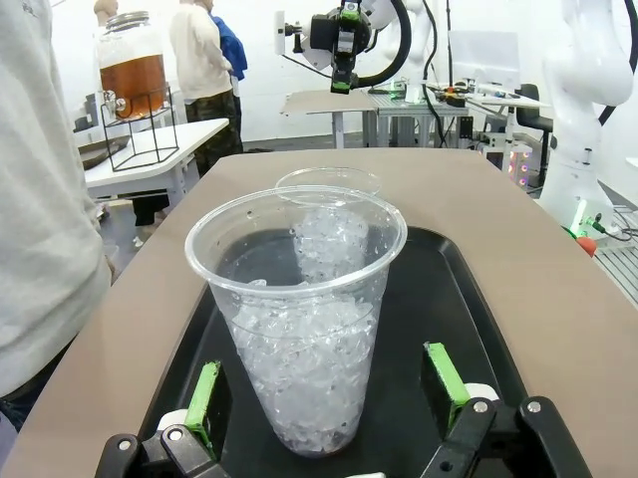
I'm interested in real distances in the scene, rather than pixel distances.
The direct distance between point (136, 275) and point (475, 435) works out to 16.2 inches.
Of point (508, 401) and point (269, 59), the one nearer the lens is point (508, 401).
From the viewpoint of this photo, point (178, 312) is 13.3 inches away.
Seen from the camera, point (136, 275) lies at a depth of 15.6 inches.
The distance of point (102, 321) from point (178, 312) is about 3.5 inches.
